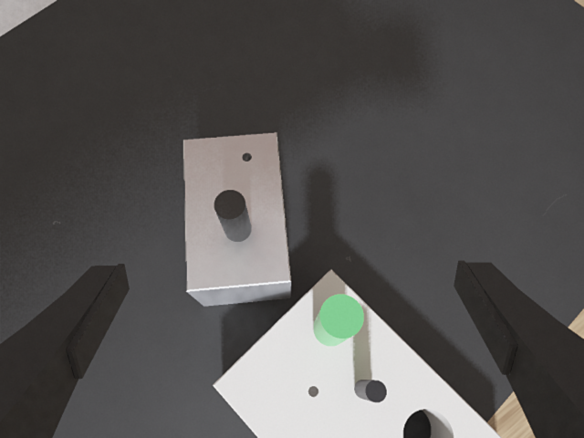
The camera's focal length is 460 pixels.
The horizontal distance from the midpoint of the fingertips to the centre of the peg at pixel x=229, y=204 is 1.7in.
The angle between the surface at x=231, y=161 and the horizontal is 0°.
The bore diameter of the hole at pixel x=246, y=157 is 0.2in.
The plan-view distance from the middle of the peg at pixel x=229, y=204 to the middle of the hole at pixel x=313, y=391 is 2.9in.
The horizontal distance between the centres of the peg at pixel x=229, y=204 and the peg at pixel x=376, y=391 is 3.4in.
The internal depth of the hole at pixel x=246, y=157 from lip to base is 0.3in.
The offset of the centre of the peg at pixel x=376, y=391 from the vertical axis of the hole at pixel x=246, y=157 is 4.5in.
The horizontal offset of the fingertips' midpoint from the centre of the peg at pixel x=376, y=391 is 1.7in.
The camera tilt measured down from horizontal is 71°.
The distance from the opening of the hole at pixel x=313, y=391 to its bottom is 0.2in.
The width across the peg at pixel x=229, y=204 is 0.5in.
